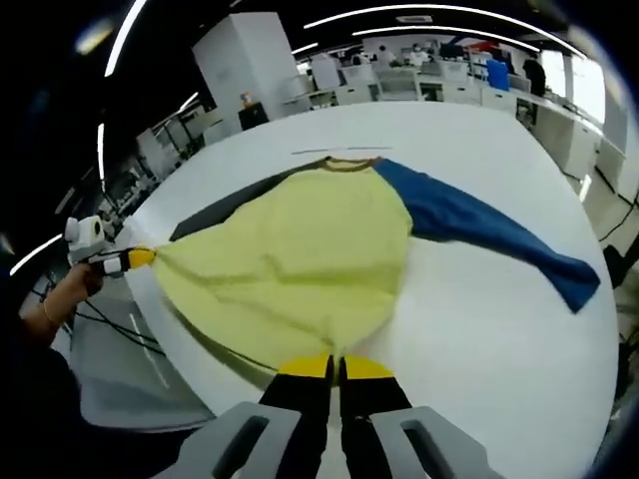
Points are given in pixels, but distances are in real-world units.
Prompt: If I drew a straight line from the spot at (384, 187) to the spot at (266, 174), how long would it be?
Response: Approx. 342 millimetres.

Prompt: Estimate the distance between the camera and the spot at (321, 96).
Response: Approx. 2346 millimetres.

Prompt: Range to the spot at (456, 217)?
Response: Approx. 234 millimetres.

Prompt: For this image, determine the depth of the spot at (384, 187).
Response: Approx. 309 millimetres.

